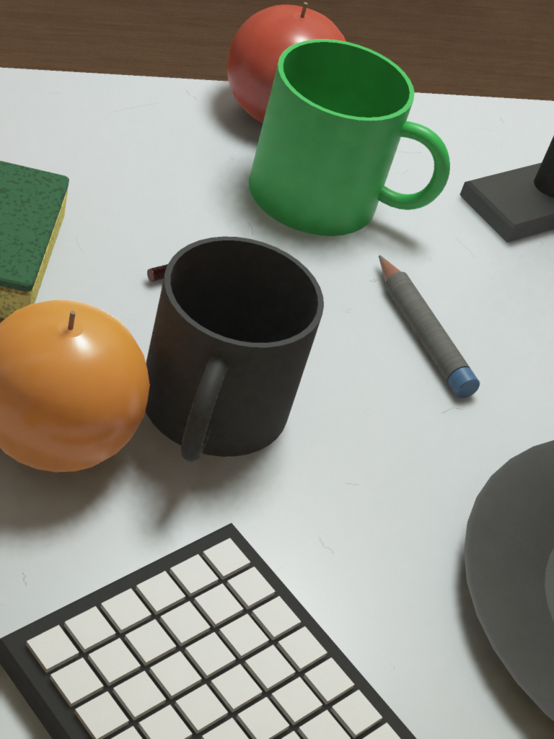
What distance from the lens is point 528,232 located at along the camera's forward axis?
2.860 feet

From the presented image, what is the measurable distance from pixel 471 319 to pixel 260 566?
0.254 metres

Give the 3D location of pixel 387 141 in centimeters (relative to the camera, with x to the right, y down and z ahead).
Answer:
(6.6, -13.7, 79.3)

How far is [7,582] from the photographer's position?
1.973 ft

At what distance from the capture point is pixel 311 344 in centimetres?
66.0

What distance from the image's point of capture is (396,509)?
68.4 centimetres

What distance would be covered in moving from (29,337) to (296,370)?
13.5 cm

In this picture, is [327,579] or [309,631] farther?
[327,579]

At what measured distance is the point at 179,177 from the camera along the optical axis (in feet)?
2.760

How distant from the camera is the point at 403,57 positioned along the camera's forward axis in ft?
7.941

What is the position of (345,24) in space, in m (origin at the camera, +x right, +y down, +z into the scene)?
(0.128, -0.643, 2.460)

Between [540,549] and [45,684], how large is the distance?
0.266 metres

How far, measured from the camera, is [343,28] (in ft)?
8.025

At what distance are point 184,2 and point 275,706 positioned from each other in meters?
1.996

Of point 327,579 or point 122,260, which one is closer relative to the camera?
point 327,579

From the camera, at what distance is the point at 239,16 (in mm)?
2395

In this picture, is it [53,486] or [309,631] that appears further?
[53,486]
